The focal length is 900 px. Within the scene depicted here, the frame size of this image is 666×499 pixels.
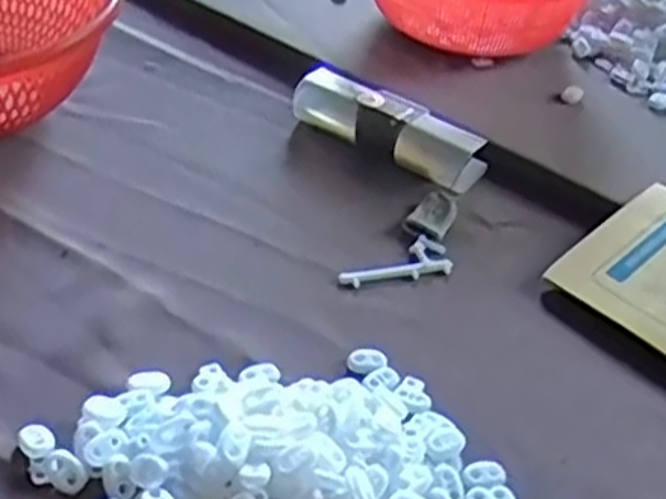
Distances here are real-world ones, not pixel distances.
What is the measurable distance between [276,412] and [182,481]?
0.056 meters

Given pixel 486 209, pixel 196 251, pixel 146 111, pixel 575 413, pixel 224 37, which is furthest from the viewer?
pixel 224 37

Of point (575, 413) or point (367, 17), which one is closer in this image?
point (575, 413)

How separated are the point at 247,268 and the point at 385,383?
0.133 m

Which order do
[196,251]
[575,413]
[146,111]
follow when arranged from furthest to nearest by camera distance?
[146,111] → [196,251] → [575,413]

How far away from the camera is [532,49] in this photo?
79.8 centimetres

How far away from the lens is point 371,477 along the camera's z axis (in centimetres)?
43.6

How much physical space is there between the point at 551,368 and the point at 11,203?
372mm

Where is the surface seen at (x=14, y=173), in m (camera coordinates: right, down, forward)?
(-0.224, -0.054, 0.646)

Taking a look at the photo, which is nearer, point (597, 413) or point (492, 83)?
point (597, 413)

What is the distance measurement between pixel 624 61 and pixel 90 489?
61.2cm

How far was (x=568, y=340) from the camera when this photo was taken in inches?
21.96

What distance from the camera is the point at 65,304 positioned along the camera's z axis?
1.781ft

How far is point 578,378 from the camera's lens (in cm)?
52.8

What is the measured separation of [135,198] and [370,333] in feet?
0.683

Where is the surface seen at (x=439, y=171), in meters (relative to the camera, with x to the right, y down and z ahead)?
(0.079, -0.058, 0.671)

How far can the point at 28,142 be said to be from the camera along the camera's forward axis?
2.229ft

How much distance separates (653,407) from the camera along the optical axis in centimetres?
51.2

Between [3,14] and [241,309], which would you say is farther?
[3,14]

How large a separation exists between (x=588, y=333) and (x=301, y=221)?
0.681ft

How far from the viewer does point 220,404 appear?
46.0 cm

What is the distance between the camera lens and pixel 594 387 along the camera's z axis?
1.717ft

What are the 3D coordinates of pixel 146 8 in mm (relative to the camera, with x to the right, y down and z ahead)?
(-176, -228, 863)
